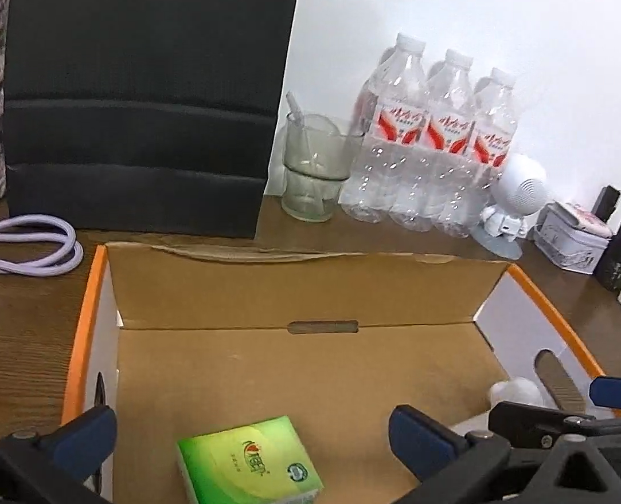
> Point (221,414) and point (561,32): which of them is farther from the lens?
Point (561,32) sits farther back.
> Point (557,143) and point (437,72): which of them is farther from the lens?
Point (557,143) sits farther back.
> Point (495,128) and point (45,218): which of them is farther from the lens?
Point (495,128) sits farther back.
> How far away from the viewer does point (481,270) sit? Roughly is fine.
It's 35 centimeters away.
> What distance is there between point (45,218) and point (221,414)? Roughly is fine.
Around 25 centimeters, point to point.
